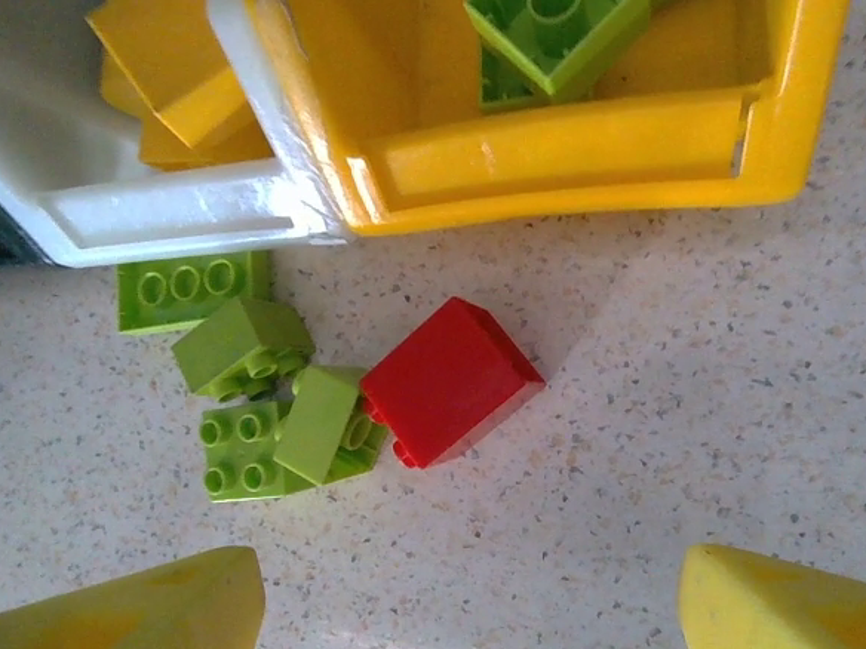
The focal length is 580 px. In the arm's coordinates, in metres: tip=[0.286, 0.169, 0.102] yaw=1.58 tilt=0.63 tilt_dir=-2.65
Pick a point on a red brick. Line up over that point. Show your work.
Red brick: pixel (451, 381)
Where the gripper would land: (562, 499)
Error right in the image ~ -0.024 m
Error up in the image ~ 0.035 m
Image right, in the arm's axes = (cos(yaw), sin(yaw)) = (cos(1.58), sin(1.58)) = (-0.009, 1.000)
Image up, in the arm's axes = (-sin(yaw), cos(yaw)) = (-1.000, -0.009)
Move = error right * image right + error up * image up = -0.024 * (-0.009, 1.000) + 0.035 * (-1.000, -0.009) = (-0.035, -0.024) m
New position = tip + move = (0.286, 0.169) + (-0.035, -0.024) = (0.251, 0.145) m
Length of the move = sqrt((-0.035)**2 + (-0.024)**2) = 0.042 m
Lined up before moving (within 0.02 m)? 0.042 >= 0.02, so no
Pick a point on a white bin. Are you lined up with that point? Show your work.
White bin: pixel (162, 208)
Where the gripper would land: (562, 499)
Error right in the image ~ -0.116 m
Error up in the image ~ 0.092 m
Image right, in the arm's axes = (cos(yaw), sin(yaw)) = (cos(1.58), sin(1.58)) = (-0.009, 1.000)
Image up, in the arm's axes = (-sin(yaw), cos(yaw)) = (-1.000, -0.009)
Move = error right * image right + error up * image up = -0.116 * (-0.009, 1.000) + 0.092 * (-1.000, -0.009) = (-0.091, -0.117) m
New position = tip + move = (0.286, 0.169) + (-0.091, -0.117) = (0.195, 0.052) m
Length of the move = sqrt((-0.091)**2 + (-0.117)**2) = 0.148 m
Lined up (within 0.02 m)? 0.148 >= 0.02, so no
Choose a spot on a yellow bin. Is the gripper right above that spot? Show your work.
Yellow bin: pixel (577, 148)
Where the gripper would land: (562, 499)
Error right in the image ~ 0.014 m
Error up in the image ~ 0.090 m
Image right, in the arm's axes = (cos(yaw), sin(yaw)) = (cos(1.58), sin(1.58)) = (-0.009, 1.000)
Image up, in the arm's axes = (-sin(yaw), cos(yaw)) = (-1.000, -0.009)
Move = error right * image right + error up * image up = 0.014 * (-0.009, 1.000) + 0.090 * (-1.000, -0.009) = (-0.090, 0.013) m
New position = tip + move = (0.286, 0.169) + (-0.090, 0.013) = (0.196, 0.182) m
Length of the move = sqrt((-0.090)**2 + 0.013**2) = 0.091 m
Lined up (within 0.02 m)? 0.091 >= 0.02, so no
